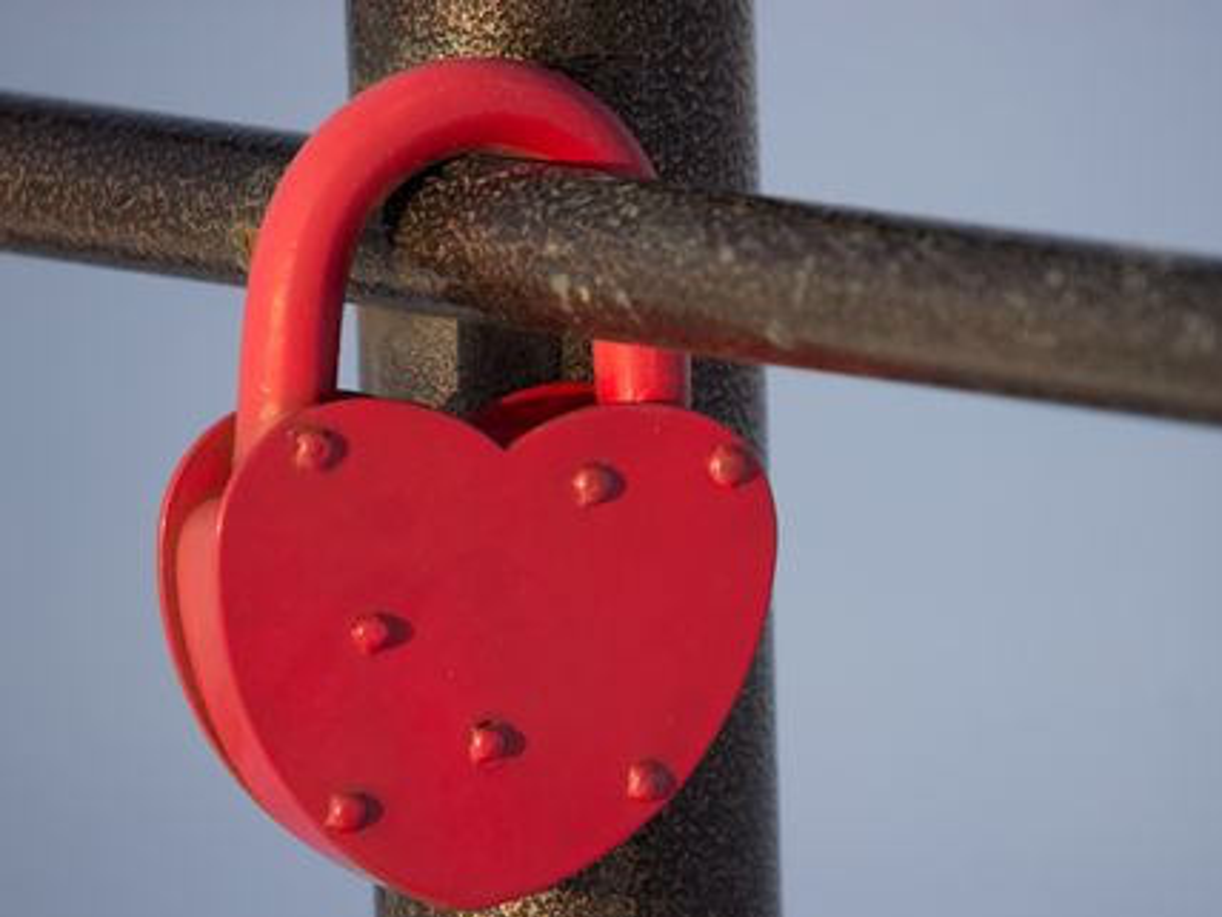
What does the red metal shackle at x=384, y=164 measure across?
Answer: 0.052 m.
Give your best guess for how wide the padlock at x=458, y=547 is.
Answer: 0.077 m.
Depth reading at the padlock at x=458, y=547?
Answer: 0.543 m.
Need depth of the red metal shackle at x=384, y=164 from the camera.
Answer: 0.534 m.
